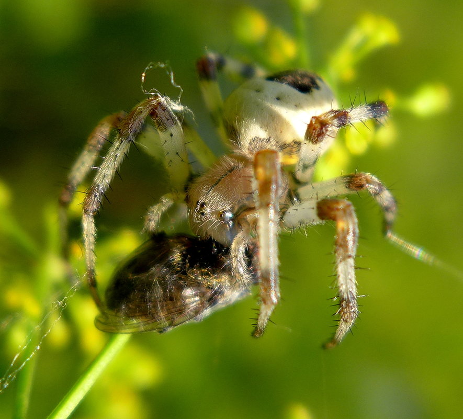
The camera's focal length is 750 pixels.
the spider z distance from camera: 0.028 metres
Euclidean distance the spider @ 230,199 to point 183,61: 0.015 metres
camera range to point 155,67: 0.038 metres
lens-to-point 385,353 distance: 0.033 metres
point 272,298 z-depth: 0.024 metres
